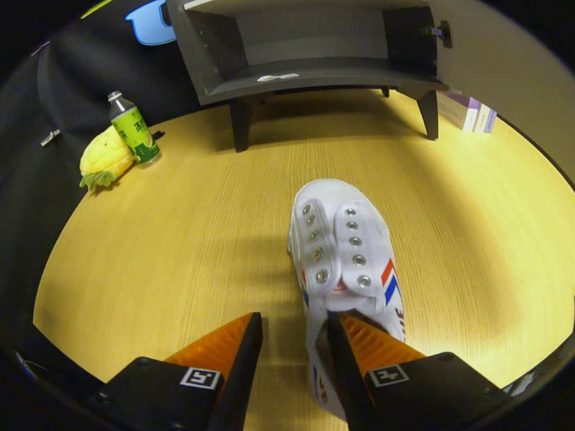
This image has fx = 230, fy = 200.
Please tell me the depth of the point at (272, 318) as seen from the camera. About 0.195 m.
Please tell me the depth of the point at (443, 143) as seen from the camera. About 0.339 m.
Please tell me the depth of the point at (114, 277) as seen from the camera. About 0.252 m.
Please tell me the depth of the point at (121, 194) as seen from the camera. About 0.390 m.
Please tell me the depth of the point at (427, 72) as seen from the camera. About 0.267 m.
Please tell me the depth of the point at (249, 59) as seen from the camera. About 0.412 m.
